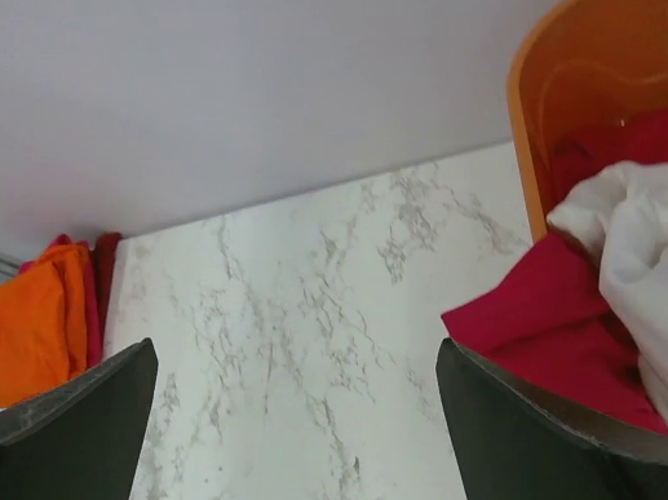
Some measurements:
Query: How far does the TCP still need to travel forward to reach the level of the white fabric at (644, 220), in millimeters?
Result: 99 mm
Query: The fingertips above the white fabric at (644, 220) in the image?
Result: no
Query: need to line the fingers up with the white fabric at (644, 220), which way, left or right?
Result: right
